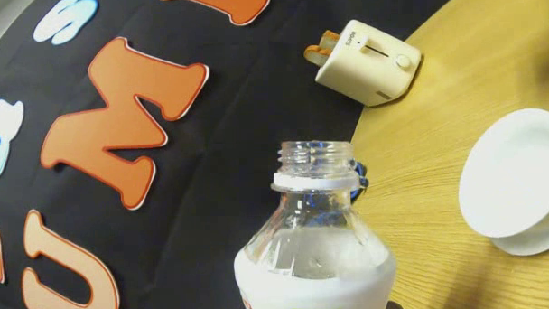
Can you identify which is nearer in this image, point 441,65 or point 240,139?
point 441,65

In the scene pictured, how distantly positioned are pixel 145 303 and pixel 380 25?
2.905ft

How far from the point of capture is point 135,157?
54.5 cm

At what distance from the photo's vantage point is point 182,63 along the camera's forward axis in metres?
0.600

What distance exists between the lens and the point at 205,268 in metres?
0.529

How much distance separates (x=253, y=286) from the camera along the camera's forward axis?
78 millimetres

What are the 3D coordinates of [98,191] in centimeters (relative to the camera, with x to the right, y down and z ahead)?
(-36.9, 7.0, 51.9)

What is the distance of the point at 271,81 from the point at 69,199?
0.527 m

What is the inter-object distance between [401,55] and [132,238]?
64.0 centimetres

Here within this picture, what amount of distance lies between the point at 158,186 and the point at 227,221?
0.161 m

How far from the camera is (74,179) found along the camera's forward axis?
514mm

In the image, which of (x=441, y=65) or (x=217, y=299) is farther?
(x=217, y=299)

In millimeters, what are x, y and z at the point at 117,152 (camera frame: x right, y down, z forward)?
(-326, -18, 540)

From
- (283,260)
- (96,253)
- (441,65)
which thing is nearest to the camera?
(283,260)

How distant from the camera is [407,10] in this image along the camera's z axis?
0.541 metres

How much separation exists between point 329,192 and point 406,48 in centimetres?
48.6

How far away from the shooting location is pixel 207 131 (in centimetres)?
58.5

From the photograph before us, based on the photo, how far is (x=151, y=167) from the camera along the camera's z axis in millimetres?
547

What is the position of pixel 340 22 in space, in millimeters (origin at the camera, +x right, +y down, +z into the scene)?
(152, -387, 649)

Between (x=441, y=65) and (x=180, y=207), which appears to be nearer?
(x=441, y=65)

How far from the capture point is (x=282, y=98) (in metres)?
0.619

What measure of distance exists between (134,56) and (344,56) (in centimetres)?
46.4

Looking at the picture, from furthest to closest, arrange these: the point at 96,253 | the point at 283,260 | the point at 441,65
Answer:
the point at 96,253, the point at 441,65, the point at 283,260
